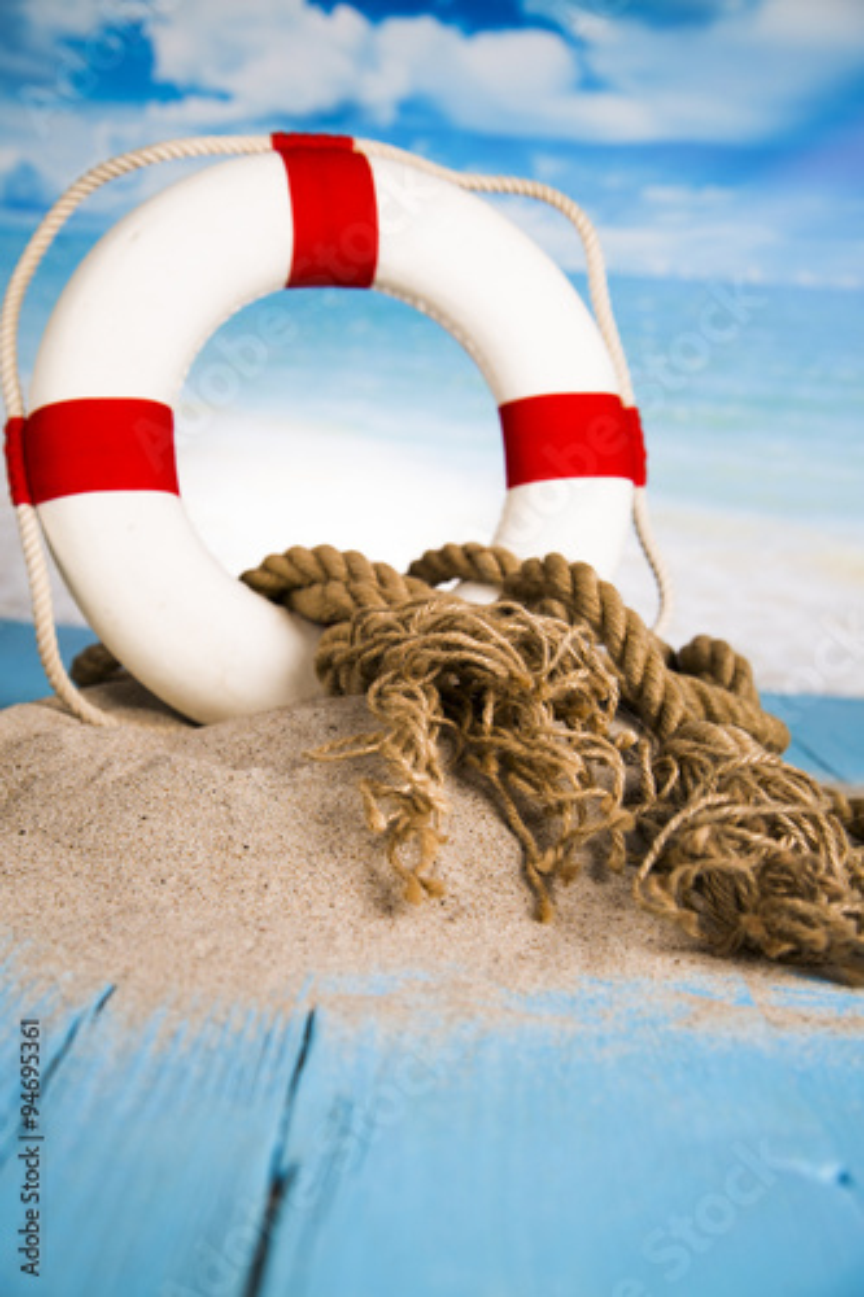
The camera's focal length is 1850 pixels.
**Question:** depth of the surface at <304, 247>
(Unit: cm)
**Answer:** 63.7

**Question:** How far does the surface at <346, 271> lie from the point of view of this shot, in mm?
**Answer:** 650

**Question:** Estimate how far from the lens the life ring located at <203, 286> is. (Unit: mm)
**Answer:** 621

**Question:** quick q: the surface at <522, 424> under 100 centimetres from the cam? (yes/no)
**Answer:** yes

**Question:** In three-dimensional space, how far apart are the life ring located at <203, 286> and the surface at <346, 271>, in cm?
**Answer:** 5.6

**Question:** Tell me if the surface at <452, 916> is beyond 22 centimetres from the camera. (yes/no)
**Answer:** yes

